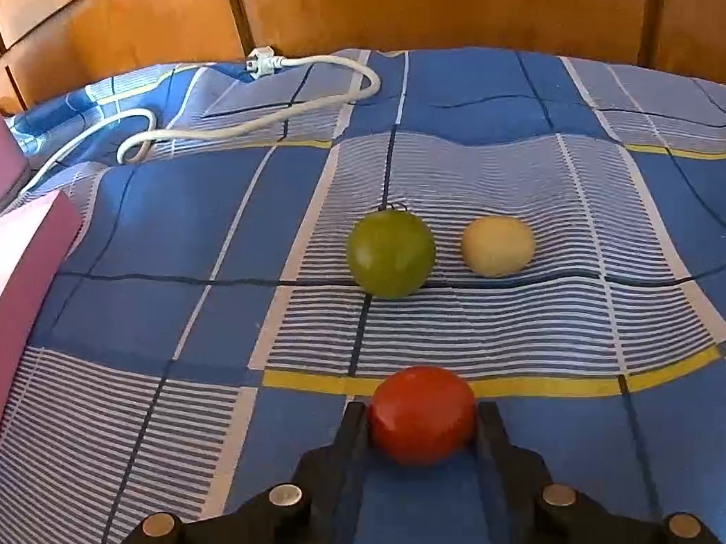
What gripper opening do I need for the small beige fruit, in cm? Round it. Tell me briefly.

3 centimeters wide.

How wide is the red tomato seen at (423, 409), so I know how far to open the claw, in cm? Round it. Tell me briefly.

That'd be about 3 centimeters.

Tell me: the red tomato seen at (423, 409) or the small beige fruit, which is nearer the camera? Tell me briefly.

It's the red tomato.

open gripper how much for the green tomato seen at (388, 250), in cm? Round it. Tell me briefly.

About 3 centimeters, judging by the image.

